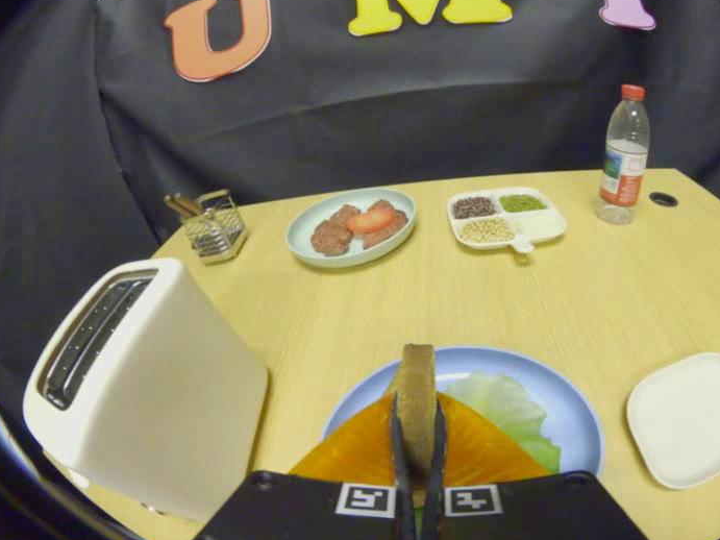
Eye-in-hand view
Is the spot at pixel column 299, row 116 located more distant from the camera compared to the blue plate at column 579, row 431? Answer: yes
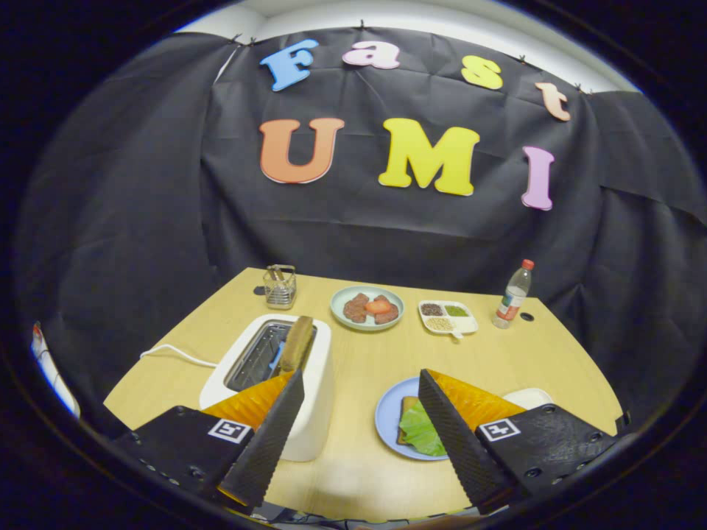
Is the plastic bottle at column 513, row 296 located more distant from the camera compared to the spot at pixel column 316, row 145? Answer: no
